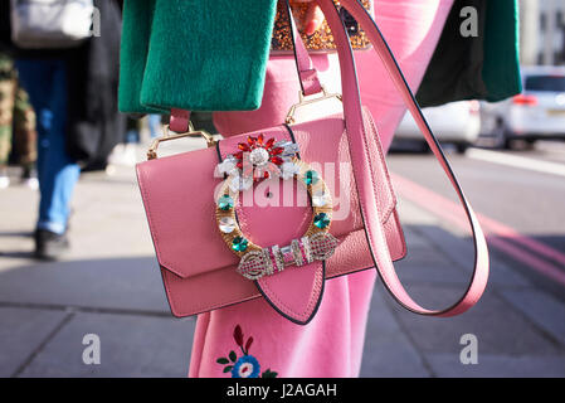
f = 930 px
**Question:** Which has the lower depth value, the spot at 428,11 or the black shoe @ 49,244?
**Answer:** spot at 428,11

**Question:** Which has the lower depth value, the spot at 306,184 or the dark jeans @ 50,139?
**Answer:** spot at 306,184

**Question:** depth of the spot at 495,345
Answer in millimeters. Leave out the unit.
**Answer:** 3379

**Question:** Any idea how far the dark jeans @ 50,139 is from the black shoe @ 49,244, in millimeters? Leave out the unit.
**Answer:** 476

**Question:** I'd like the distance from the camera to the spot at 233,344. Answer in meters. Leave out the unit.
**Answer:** 2.242

